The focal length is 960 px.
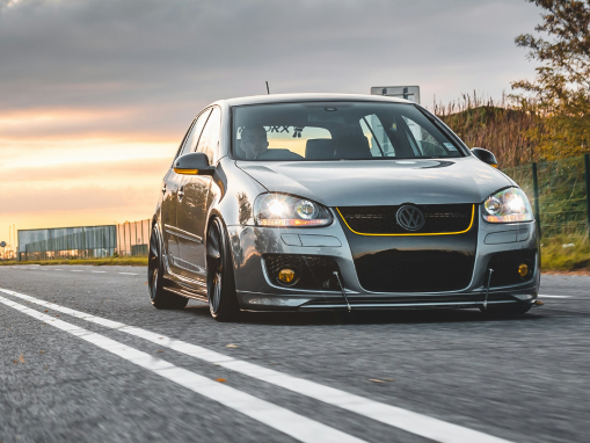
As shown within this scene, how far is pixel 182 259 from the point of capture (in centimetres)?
739

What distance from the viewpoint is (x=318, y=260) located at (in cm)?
572

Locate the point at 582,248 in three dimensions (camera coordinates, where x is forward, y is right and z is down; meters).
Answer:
(14.23, 4.19, 0.40)

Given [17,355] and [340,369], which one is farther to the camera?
[17,355]

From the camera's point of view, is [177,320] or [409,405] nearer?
[409,405]

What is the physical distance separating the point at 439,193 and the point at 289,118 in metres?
1.83

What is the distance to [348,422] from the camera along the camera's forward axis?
2979 millimetres

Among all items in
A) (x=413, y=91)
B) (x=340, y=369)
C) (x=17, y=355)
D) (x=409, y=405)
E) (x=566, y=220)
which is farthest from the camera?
(x=413, y=91)

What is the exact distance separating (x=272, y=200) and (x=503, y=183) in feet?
4.85

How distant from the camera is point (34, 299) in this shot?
10.6 meters

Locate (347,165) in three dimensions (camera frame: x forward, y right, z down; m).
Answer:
(6.48, 0.35, -0.38)

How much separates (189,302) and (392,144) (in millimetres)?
3097

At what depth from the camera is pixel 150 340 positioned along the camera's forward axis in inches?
216

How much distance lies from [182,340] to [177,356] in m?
0.71

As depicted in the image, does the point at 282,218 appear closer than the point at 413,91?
Yes

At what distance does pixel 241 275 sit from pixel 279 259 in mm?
317

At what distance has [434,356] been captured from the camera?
4.42 metres

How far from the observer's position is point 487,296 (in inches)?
232

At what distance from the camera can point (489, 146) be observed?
22.2m

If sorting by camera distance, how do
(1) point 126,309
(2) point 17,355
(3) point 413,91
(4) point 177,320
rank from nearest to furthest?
(2) point 17,355 → (4) point 177,320 → (1) point 126,309 → (3) point 413,91

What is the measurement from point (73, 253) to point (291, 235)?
206 ft

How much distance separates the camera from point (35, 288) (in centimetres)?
1403

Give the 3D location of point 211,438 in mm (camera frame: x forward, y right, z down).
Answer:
(2838, -248, 647)
